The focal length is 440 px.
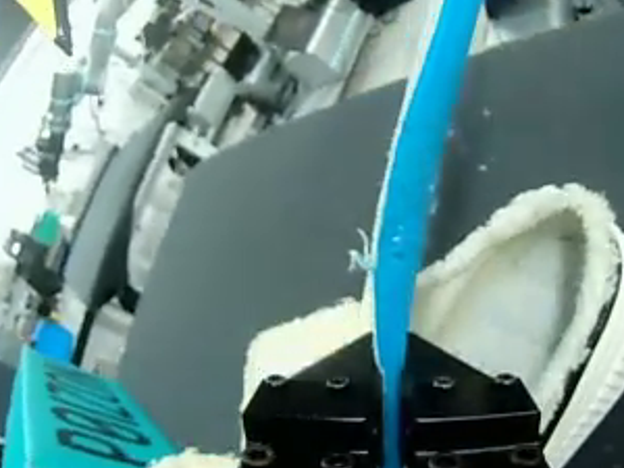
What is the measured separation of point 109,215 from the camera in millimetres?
1382

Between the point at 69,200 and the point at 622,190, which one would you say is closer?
the point at 622,190

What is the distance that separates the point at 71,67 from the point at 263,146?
106.8 cm

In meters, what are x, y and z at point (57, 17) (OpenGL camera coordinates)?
(-0.114, 0.086, -0.148)

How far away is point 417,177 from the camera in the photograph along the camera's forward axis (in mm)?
99

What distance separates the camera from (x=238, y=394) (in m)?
0.342

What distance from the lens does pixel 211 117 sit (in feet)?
10.235

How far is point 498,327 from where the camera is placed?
0.179m

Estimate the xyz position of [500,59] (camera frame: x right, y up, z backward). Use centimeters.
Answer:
(12.7, 12.0, -26.4)

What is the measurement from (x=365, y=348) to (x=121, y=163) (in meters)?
1.805

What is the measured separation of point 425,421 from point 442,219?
18.9 cm

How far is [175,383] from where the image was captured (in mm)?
443

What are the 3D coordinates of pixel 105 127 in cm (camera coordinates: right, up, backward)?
(-234.3, 109.0, -440.9)

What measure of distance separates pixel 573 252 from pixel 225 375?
30.5 centimetres

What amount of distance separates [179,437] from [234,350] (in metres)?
0.124

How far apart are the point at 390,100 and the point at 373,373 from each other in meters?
0.299

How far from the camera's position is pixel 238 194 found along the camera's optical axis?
509 mm

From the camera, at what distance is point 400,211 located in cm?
9.9

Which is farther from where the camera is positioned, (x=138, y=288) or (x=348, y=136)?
(x=138, y=288)

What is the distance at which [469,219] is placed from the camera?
0.234 metres

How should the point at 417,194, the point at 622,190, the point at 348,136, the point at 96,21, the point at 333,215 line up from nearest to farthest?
the point at 417,194
the point at 622,190
the point at 333,215
the point at 348,136
the point at 96,21

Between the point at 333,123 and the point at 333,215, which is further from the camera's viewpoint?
the point at 333,123

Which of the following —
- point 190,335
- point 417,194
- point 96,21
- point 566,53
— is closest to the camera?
point 417,194
